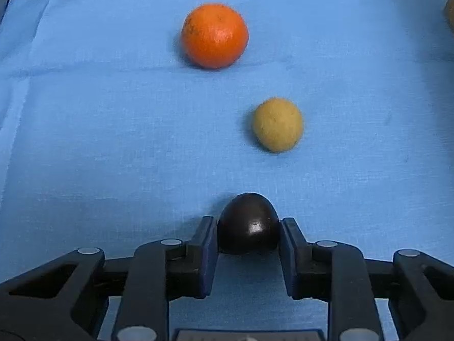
Q: How wide does the small yellow fruit @ (276, 119) measure? Reply in plain English.
A: 25 millimeters
Q: Hey, how wide's the orange fruit @ (214, 32)? Reply in plain English.
A: Probably around 38 millimeters.
Q: What is the Euclidean distance between the dark purple-black fruit @ (248, 223) and the small yellow fruit @ (276, 119)? Reply in plain English.
A: Close to 64 millimeters.
